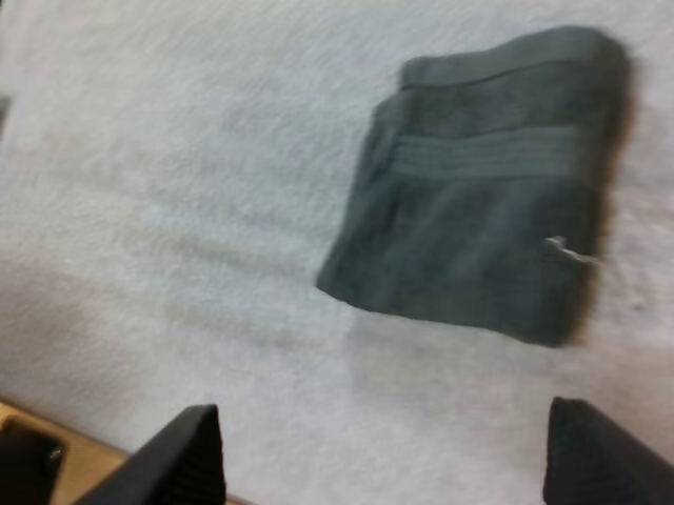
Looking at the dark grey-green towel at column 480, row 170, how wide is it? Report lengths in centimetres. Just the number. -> 14.8
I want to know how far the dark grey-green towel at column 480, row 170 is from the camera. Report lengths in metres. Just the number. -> 0.373
